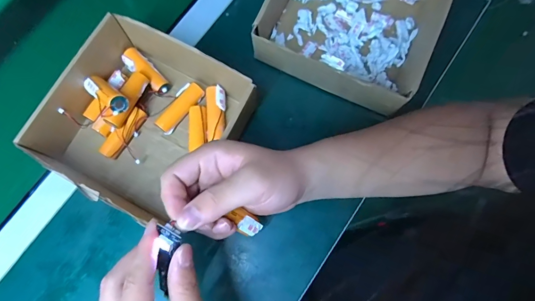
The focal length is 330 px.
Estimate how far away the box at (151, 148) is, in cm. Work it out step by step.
Endpoints: (193, 47), (86, 196)
Physical span ~ 21.4 cm
Span in pixels = sqrt((193 - 86)**2 + (196 - 47)**2) = 183 px
Distance = focal length * physical span / span in pixels = 330 * 21.4 / 183 = 38.6 cm
